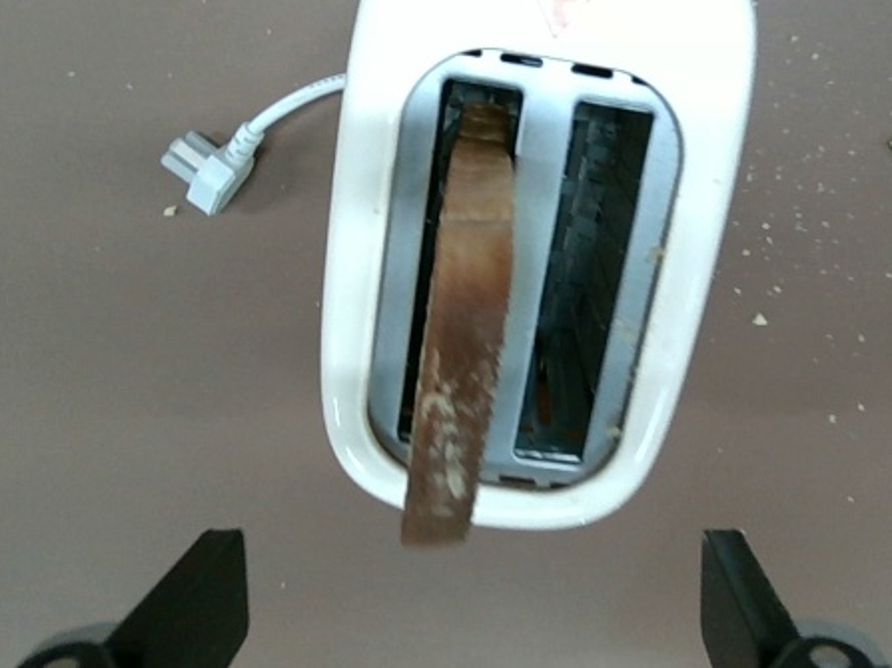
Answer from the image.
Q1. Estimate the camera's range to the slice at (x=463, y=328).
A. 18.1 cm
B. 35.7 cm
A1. A.

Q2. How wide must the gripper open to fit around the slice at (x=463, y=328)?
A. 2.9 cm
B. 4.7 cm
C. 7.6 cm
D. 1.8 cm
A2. D.

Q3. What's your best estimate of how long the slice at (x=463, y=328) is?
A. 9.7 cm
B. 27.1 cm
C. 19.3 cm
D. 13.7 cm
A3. D.

